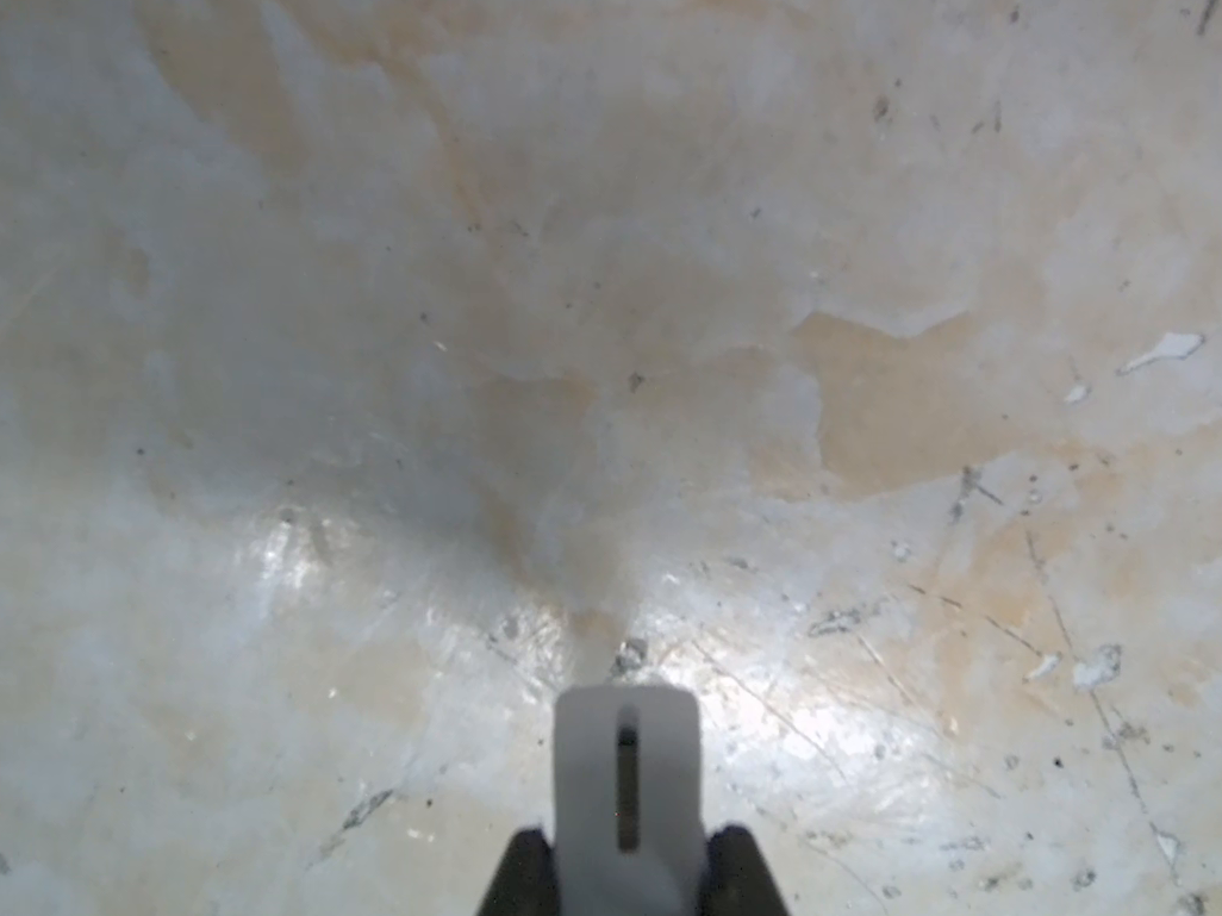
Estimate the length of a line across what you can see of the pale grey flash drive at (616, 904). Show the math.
Real span ≈ 1.4 cm
Edge pixels: (560, 904), (697, 904)
Span in pixels = 697 - 560 = 137 px
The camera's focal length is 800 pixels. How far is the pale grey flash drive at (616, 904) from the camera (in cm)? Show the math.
Distance = focal length * real span / span in pixels = 800 * 1.4 / 137 = 8.2 cm
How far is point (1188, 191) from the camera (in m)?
0.129
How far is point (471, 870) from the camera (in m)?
0.146
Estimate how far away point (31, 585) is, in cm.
12.8
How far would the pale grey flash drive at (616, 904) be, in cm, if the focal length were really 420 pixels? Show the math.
Distance = focal length * real span / span in pixels = 420 * 1.4 / 137 = 4.3 cm
